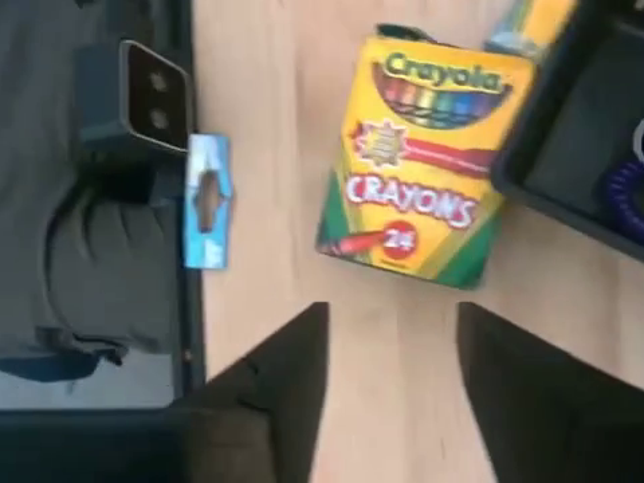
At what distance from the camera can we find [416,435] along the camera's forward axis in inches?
7.98

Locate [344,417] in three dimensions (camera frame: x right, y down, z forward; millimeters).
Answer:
(11, 87, 214)

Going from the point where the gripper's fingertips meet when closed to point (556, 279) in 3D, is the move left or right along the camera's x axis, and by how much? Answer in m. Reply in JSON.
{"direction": "right", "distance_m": 0.084}

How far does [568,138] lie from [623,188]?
3.2 centimetres

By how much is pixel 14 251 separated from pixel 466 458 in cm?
52.4

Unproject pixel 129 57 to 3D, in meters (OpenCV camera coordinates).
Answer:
(-0.083, -0.080, 0.196)

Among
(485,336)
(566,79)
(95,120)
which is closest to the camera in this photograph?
(485,336)

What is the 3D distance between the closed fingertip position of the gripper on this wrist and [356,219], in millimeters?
84

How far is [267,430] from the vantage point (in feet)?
0.186

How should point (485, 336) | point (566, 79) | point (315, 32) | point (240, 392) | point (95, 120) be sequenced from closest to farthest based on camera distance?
point (240, 392) < point (485, 336) < point (566, 79) < point (95, 120) < point (315, 32)

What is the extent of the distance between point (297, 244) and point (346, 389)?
0.076 m

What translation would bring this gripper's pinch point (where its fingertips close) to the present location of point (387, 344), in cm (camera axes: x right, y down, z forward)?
(1.2, 3.0, 10.0)

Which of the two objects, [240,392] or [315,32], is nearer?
[240,392]

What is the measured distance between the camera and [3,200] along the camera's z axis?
1.711 feet

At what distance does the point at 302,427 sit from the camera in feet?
0.252

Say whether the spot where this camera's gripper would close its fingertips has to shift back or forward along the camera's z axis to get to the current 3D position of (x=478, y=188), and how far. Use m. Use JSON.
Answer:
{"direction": "forward", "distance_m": 0.064}

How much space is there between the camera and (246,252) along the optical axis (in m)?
0.232

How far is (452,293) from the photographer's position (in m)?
0.199

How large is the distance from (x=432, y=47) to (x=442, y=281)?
0.319 feet

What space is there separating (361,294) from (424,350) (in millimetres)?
40

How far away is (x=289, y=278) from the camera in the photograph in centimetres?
22.4

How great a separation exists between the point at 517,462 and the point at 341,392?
14.8 centimetres

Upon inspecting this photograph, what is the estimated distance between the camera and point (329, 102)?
219 mm

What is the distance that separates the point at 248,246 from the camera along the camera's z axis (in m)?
0.231

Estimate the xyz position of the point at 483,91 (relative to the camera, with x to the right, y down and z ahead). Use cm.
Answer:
(6.6, -6.1, 17.3)

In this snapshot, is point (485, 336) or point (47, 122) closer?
point (485, 336)

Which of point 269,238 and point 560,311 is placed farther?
point 269,238
